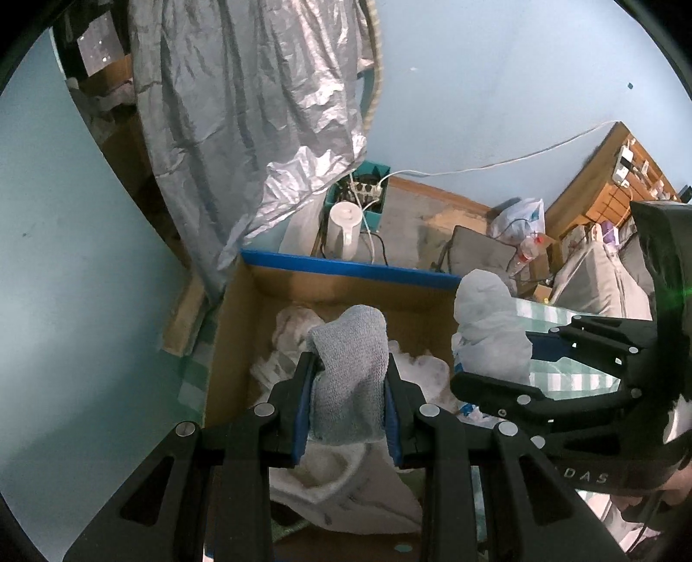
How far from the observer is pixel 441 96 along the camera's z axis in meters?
0.80

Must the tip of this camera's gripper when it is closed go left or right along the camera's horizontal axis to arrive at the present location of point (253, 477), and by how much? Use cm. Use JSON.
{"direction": "left", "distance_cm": 2.2}

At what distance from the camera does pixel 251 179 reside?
31.8 cm

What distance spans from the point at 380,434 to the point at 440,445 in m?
0.04

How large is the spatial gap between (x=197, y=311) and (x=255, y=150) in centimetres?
21.7

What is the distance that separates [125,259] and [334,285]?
0.705 feet

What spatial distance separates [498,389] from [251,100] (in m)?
0.35

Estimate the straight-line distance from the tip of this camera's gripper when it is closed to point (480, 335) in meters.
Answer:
0.08

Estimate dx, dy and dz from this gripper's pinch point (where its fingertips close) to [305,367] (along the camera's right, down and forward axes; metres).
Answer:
(-0.015, -0.004, -0.029)

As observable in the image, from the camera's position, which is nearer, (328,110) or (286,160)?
(328,110)

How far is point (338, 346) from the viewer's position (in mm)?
103

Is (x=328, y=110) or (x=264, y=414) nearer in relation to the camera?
(x=264, y=414)

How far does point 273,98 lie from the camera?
27.1 centimetres

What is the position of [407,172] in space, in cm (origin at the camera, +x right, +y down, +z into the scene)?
(32.7, -60.8, 124.3)

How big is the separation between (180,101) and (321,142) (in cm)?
27.0

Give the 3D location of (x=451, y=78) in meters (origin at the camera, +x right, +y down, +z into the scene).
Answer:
(0.416, -0.818, 0.711)

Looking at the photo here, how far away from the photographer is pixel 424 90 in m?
0.80

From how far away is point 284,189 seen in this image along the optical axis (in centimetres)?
39.8

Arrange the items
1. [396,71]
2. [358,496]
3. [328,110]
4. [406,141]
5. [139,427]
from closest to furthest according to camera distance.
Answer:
[358,496] → [139,427] → [328,110] → [396,71] → [406,141]

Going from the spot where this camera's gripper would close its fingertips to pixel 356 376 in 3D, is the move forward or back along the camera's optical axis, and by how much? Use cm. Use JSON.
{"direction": "back", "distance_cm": 3.3}

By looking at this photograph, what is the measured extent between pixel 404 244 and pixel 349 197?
337 millimetres

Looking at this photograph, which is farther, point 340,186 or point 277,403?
point 340,186

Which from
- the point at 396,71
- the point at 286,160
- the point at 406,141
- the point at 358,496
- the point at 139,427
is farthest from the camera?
the point at 406,141

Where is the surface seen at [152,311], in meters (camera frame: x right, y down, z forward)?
(-0.211, 0.024, 0.237)

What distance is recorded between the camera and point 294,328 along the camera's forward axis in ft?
0.93

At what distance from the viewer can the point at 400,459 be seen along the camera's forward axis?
0.07 metres

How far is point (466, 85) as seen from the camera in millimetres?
719
